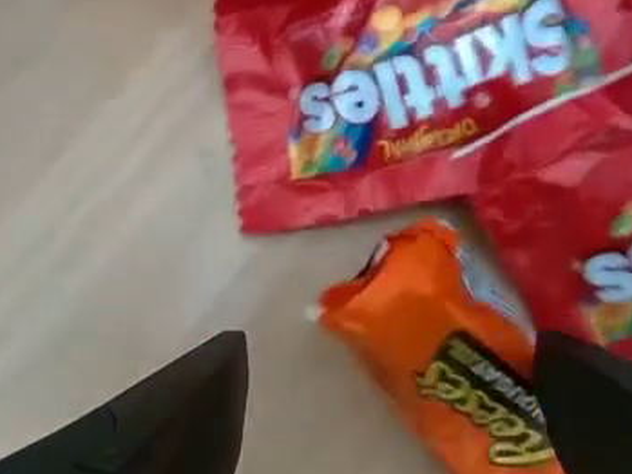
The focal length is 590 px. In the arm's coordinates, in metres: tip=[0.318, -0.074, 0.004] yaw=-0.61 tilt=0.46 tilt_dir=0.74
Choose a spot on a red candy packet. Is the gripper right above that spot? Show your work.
Red candy packet: pixel (404, 31)
Where the gripper would land: (388, 360)
Gap right in the image: about 0.004 m
Gap up in the image: about 0.065 m
Image right, in the arm's axes = (cos(yaw), sin(yaw)) = (cos(-0.61), sin(-0.61)) = (0.820, -0.573)
Image up, in the arm's axes = (-sin(yaw), cos(yaw)) = (0.573, 0.820)
Move = gap right * image right + gap up * image up = 0.004 * (0.820, -0.573) + 0.065 * (0.573, 0.820) = (0.041, 0.051) m
Target = tip + move = (0.318, -0.074) + (0.041, 0.051) = (0.359, -0.023) m
Length of the move = sqrt(0.041^2 + 0.051^2) = 0.065 m
Lined up (within 0.02 m)? 0.065 >= 0.02, so no
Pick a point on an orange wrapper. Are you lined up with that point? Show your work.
Orange wrapper: pixel (424, 317)
Where the gripper would land: (388, 360)
Gap right in the image: about 0.005 m
Gap up in the image: about 0.008 m
Image right, in the arm's axes = (cos(yaw), sin(yaw)) = (cos(-0.61), sin(-0.61)) = (0.820, -0.573)
Image up, in the arm's axes = (-sin(yaw), cos(yaw)) = (0.573, 0.820)
Move = gap right * image right + gap up * image up = 0.005 * (0.820, -0.573) + 0.008 * (0.573, 0.820) = (0.009, 0.004) m
Target = tip + move = (0.318, -0.074) + (0.009, 0.004) = (0.327, -0.070) m
Length of the move = sqrt(0.009^2 + 0.004^2) = 0.010 m
Lined up (within 0.02 m)? 0.010 < 0.02, so yes
